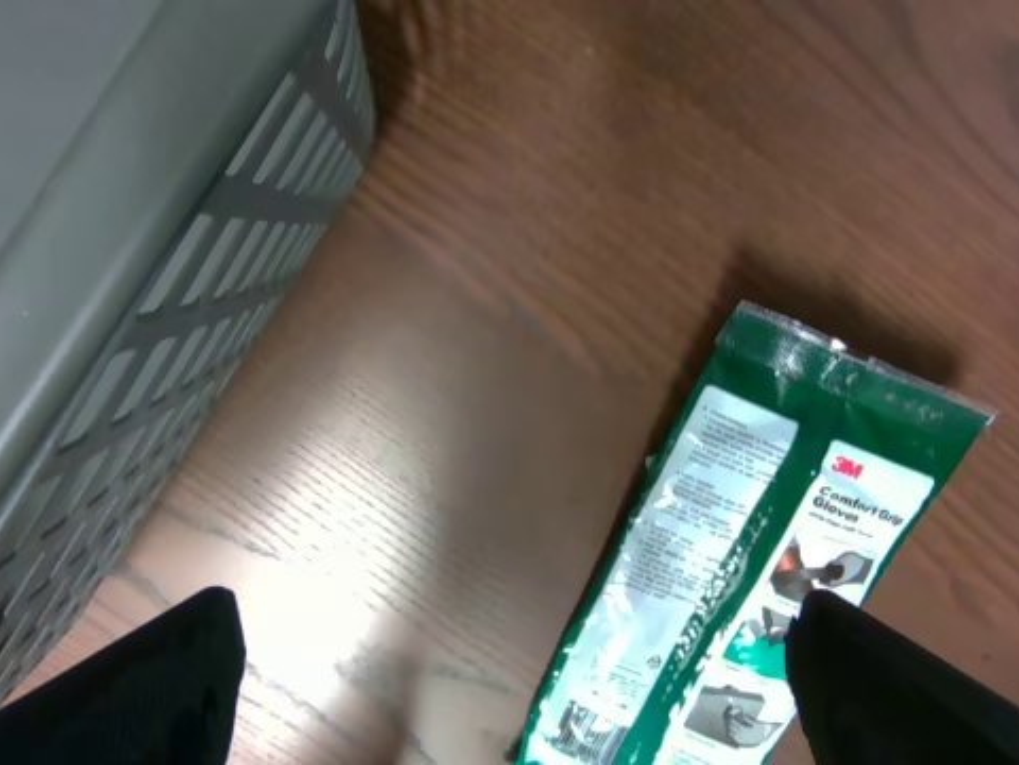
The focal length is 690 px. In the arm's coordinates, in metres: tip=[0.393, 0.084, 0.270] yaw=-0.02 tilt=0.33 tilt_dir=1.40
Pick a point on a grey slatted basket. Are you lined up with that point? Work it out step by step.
Grey slatted basket: pixel (79, 277)
Going straight down, the gripper lands at: (484, 377)
Error right in the image ≈ -0.084 m
Error up in the image ≈ 0.048 m
Image right, in the arm's axes = (cos(yaw), sin(yaw)) = (cos(-0.02), sin(-0.02)) = (1.000, -0.020)
Image up, in the arm's axes = (-sin(yaw), cos(yaw)) = (0.020, 1.000)
Move = error right · image right + error up · image up = -0.084 · (1.000, -0.020) + 0.048 · (0.020, 1.000) = (-0.083, 0.050) m
Target = tip + move = (0.393, 0.084) + (-0.083, 0.050) = (0.310, 0.134) m
Distance to move = √((-0.083)² + 0.050²) = 0.097 m
Lined up (within 0.02 m)? 0.097 ≥ 0.02, so no
